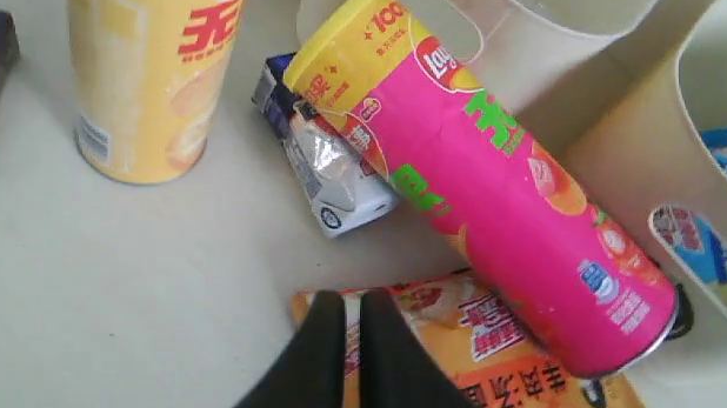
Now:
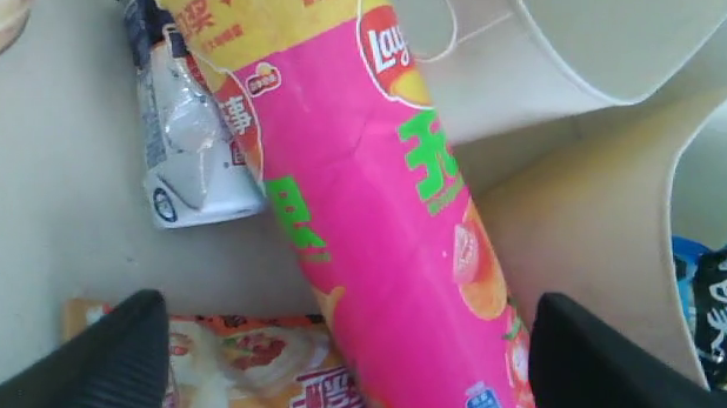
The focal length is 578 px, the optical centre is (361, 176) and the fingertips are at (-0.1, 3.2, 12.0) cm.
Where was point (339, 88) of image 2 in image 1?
[417, 97]
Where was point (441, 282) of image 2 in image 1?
[531, 198]
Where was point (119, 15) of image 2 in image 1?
[258, 111]
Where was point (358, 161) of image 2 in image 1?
[445, 137]
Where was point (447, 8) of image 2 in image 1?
[470, 23]
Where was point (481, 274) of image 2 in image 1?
[560, 186]
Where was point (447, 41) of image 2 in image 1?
[479, 43]
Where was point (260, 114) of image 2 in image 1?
[375, 131]
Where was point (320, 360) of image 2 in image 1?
[471, 293]
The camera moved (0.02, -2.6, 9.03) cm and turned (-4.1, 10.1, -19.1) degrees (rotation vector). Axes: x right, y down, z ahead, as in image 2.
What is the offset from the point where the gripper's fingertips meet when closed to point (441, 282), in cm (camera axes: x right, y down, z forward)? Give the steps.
Match in image 1: (531, 198)
Lens distortion: small
Without the rotation = (531, 198) rotated by (4.1, -10.1, 19.1) degrees = (417, 193)
Disparity in y = 193 - 282 = -89 px
Pixels from centre = 193 - 176 = 17 px
Depth = (focal length * move down - pixels from centre * move ahead) / disparity = (578 * (-2.6) - 17 * 9.03) / (-89) = (-1502.8 - 153.51) / (-89) = -1656.31 / (-89) = 18.6 cm
Right of the camera = (x - centre x) * depth / focal length = (441 - 361) * 18.6 / 578 = 2.6 cm
Down from the camera = (y - centre y) * depth / focal length = (282 - 176) * 18.6 / 578 = 3.4 cm
From the fingertips = (right, down, depth) - fingertips = (2.6, 3.4, 18.6) - (-0.1, 3.2, 12.0) = (2.7, 0.2, 6.6) cm
Is that point where the fingertips would close? no
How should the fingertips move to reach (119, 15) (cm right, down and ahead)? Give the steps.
Match in image 1: (258, 111)
Lens distortion: small
Without the rotation = (258, 111) rotated by (4.1, -10.1, 19.1) degrees = (184, 16)
Disparity in x = 184 - 119 = 65 px
Pixels from centre = 184 - 361 = -177 px
Depth = (focal length * move right - pixels from centre * move ahead) / disparity = (578 * 0.02 - (-177) * 9.03) / 65 = (11.56 - (-1598.31)) / 65 = 1609.87 / 65 = 24.8 cm
Right of the camera = (x - centre x) * depth / focal length = (119 - 361) * 24.8 / 578 = -10.4 cm
Down from the camera = (y - centre y) * depth / focal length = (15 - 176) * 24.8 / 578 = -6.9 cm
From the fingertips = (right, down, depth) - fingertips = (-10.4, -6.9, 24.8) - (-0.1, 3.2, 12.0) = (-10.3, -10.1, 12.8) cm
Is that point where the fingertips would close? no
